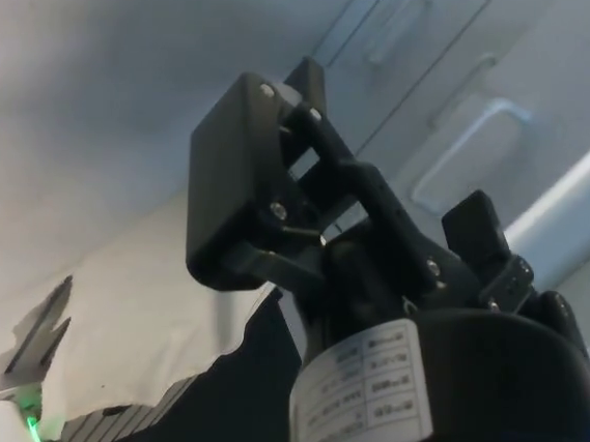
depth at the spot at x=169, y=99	0.496 metres
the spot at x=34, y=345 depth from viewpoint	0.667 metres
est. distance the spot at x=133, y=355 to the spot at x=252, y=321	0.282 metres
